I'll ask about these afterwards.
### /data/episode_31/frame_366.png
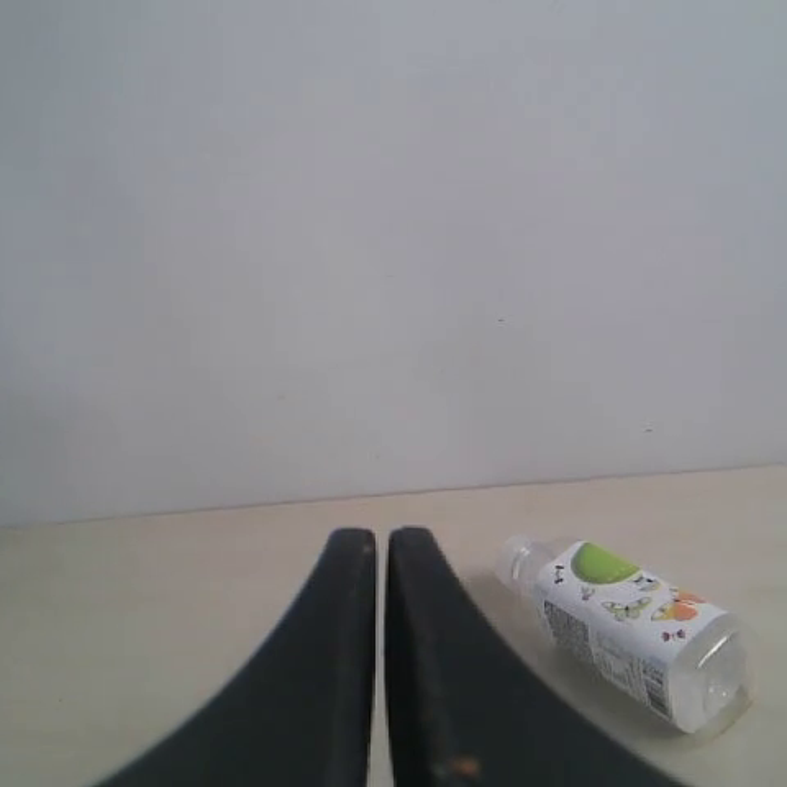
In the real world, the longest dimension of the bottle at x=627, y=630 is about 176 mm.
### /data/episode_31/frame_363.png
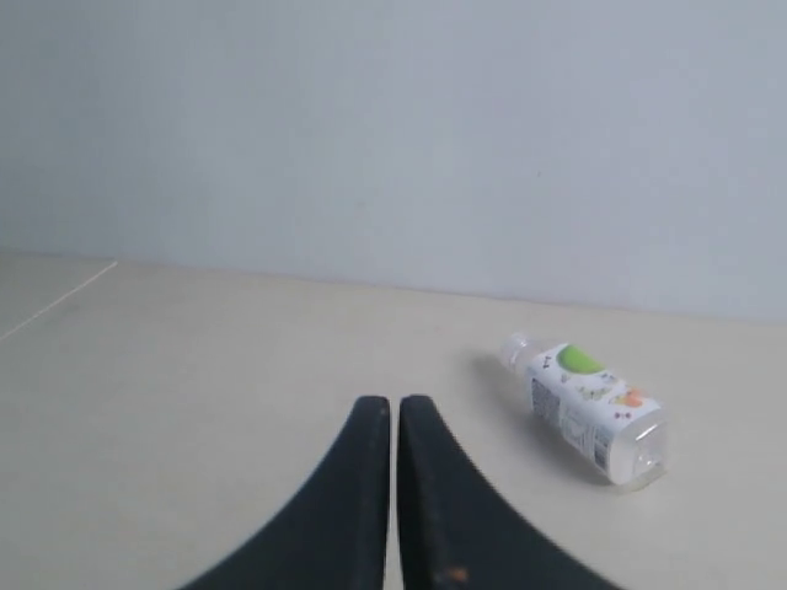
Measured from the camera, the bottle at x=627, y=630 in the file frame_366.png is 474 mm away.
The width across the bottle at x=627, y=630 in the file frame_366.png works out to 71 mm.
